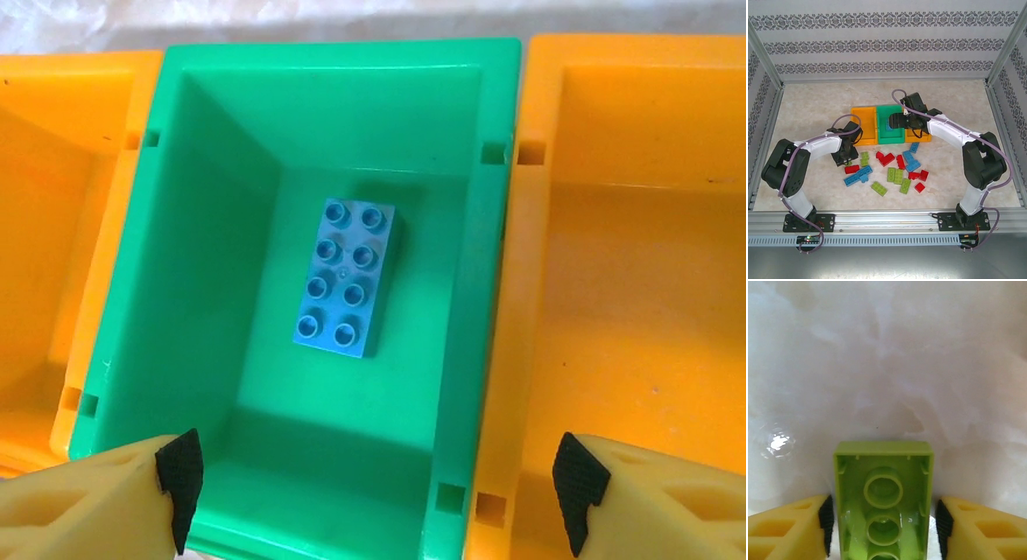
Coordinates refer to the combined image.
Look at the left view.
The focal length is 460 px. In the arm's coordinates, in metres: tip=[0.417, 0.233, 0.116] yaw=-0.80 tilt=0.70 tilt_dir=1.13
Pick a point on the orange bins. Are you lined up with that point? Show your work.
Orange bins: at (653, 233)
Spot straight below the gripper: (443, 417)
Offset right in the image: about 0.085 m
Offset up in the image: about 0.071 m
Image right, in the arm's axes = (cos(yaw), sin(yaw)) = (cos(-0.80), sin(-0.80)) = (0.697, -0.717)
Image up, in the arm's axes = (-sin(yaw), cos(yaw)) = (0.717, 0.697)
Move = offset right * image right + offset up * image up = 0.085 * (0.697, -0.717) + 0.071 * (0.717, 0.697) = (0.110, -0.011) m
New position = tip + move = (0.417, 0.233) + (0.110, -0.011) = (0.527, 0.222) m
Length of the move = sqrt(0.110^2 + (-0.011)^2) = 0.111 m
Lined up (within 0.02 m)? 0.111 >= 0.02, so no
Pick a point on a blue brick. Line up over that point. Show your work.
Blue brick: at (346, 279)
Spot straight below the gripper: (443, 417)
Offset right in the image: about -0.035 m
Offset up in the image: about 0.056 m
Image right, in the arm's axes = (cos(yaw), sin(yaw)) = (cos(-0.80), sin(-0.80)) = (0.697, -0.717)
Image up, in the arm's axes = (-sin(yaw), cos(yaw)) = (0.717, 0.697)
Move = offset right * image right + offset up * image up = -0.035 * (0.697, -0.717) + 0.056 * (0.717, 0.697) = (0.016, 0.064) m
New position = tip + move = (0.417, 0.233) + (0.016, 0.064) = (0.433, 0.297) m
Length of the move = sqrt(0.016^2 + 0.064^2) = 0.066 m
Already lined up (within 0.02 m)? 0.066 >= 0.02, so no
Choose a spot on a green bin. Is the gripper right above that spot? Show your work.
Green bin: at (164, 233)
Spot straight below the gripper: (443, 417)
Offset right in the image: about -0.084 m
Offset up in the image: about 0.065 m
Image right, in the arm's axes = (cos(yaw), sin(yaw)) = (cos(-0.80), sin(-0.80)) = (0.697, -0.717)
Image up, in the arm's axes = (-sin(yaw), cos(yaw)) = (0.717, 0.697)
Move = offset right * image right + offset up * image up = -0.084 * (0.697, -0.717) + 0.065 * (0.717, 0.697) = (-0.012, 0.106) m
New position = tip + move = (0.417, 0.233) + (-0.012, 0.106) = (0.405, 0.339) m
Length of the move = sqrt((-0.012)^2 + 0.106^2) = 0.107 m
Lined up (within 0.02 m)? 0.107 >= 0.02, so no
